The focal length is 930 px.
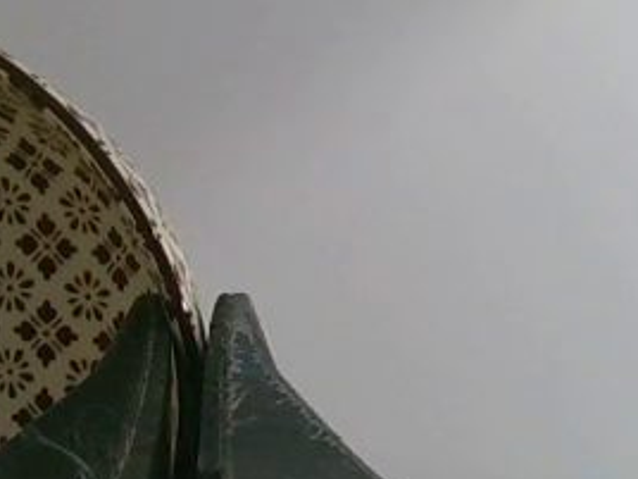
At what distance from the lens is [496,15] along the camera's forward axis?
2.046 ft

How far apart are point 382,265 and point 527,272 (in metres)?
0.104

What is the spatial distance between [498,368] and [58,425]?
57.5 centimetres

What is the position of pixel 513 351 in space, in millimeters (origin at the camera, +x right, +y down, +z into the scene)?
(130, 74, 645)

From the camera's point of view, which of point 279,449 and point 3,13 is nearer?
point 279,449

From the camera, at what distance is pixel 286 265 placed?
59.7cm

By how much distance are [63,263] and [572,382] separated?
0.548 metres

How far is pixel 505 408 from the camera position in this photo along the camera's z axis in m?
0.647

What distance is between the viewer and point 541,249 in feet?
2.116

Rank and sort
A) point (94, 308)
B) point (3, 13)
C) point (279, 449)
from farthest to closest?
point (3, 13) > point (94, 308) > point (279, 449)

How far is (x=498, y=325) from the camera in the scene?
0.641 meters

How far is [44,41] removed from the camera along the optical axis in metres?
0.545

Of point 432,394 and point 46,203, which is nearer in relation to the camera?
point 46,203

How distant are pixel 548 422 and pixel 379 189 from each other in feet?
0.660

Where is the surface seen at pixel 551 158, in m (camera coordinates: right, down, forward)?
(0.157, -0.056, 0.642)

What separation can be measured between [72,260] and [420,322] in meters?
0.477

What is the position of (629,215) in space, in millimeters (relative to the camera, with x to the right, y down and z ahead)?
(215, -18, 661)

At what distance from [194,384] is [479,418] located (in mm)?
561

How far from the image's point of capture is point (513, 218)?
25.10 inches

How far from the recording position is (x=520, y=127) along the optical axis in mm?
634

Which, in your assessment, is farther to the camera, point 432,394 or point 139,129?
point 432,394

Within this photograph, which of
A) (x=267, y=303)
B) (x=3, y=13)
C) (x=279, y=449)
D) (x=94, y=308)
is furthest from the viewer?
(x=267, y=303)

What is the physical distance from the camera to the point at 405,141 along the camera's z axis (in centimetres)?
61.3
